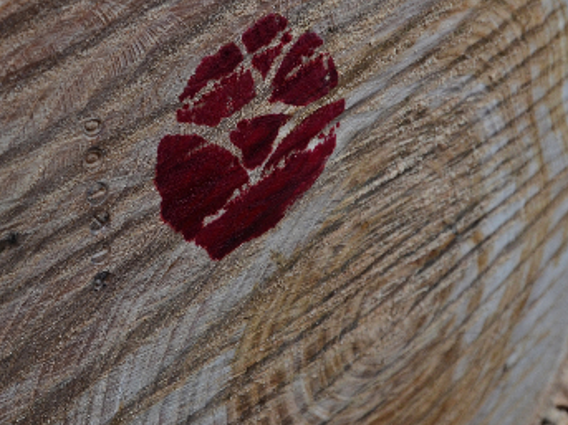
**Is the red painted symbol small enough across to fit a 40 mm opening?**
No.

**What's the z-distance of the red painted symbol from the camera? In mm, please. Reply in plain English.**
The depth of the red painted symbol is 473 mm.

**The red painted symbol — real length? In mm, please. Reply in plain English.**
The physical length of the red painted symbol comes to roughly 109 mm.

